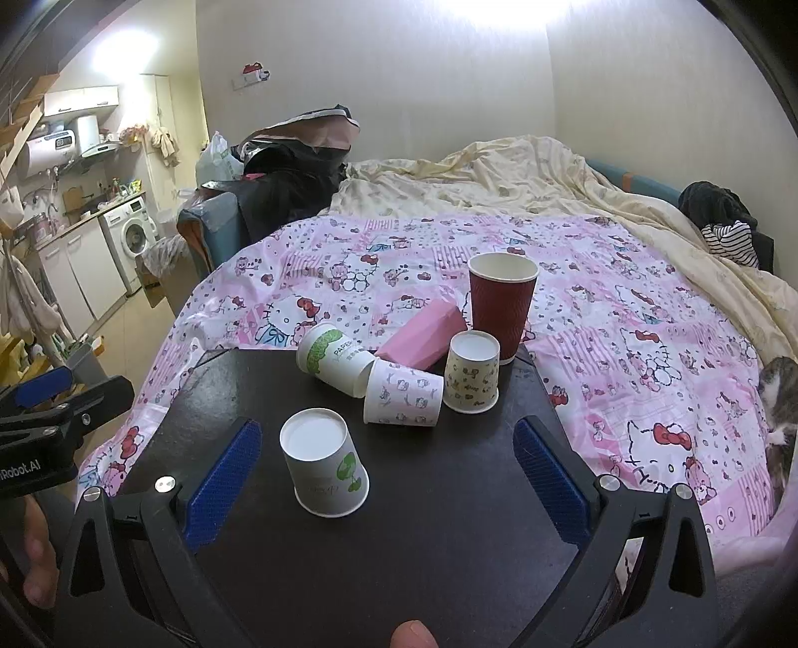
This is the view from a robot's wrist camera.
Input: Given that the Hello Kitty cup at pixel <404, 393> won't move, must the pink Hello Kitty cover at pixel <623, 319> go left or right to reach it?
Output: Left.
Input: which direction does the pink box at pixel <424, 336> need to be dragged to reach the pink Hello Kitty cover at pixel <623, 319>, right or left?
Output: Right.
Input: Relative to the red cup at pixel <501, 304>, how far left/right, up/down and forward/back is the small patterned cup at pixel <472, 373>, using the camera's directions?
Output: 42 millimeters left / 72 millimeters down / 26 millimeters back.
